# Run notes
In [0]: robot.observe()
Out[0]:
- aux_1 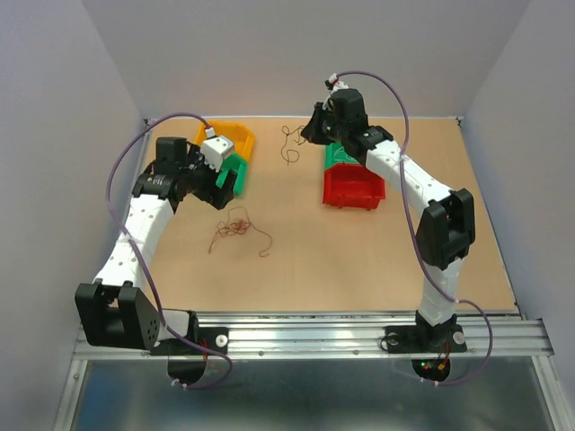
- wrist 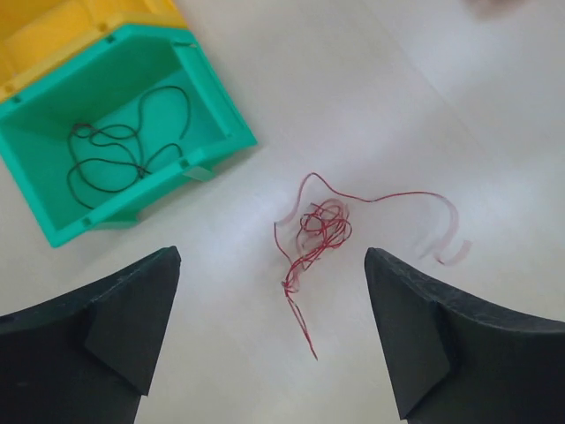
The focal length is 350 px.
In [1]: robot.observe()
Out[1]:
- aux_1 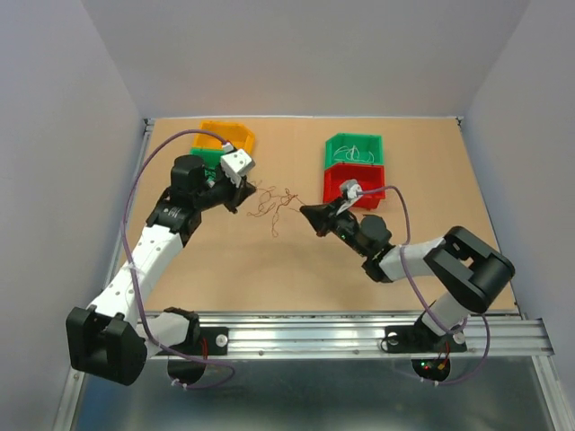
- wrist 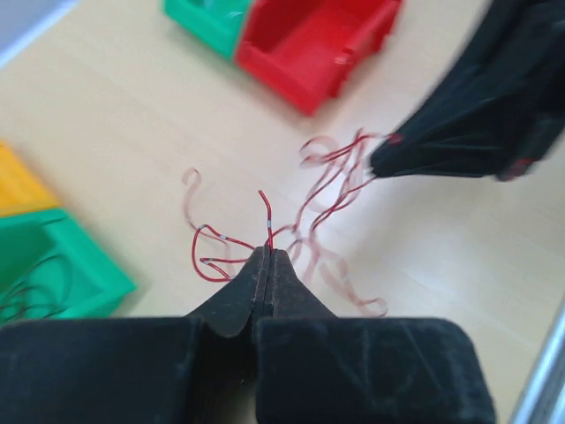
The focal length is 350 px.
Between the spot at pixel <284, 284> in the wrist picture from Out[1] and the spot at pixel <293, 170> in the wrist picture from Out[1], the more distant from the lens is the spot at pixel <293, 170> in the wrist picture from Out[1].
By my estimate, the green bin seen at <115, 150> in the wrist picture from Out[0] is 13.3 inches from the camera.
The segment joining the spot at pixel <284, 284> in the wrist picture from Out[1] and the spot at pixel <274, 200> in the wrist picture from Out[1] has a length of 11.2 inches.
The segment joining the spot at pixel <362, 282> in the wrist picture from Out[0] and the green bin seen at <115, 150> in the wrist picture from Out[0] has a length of 10.8 inches.
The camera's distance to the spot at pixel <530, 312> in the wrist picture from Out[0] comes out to 12.8 inches.
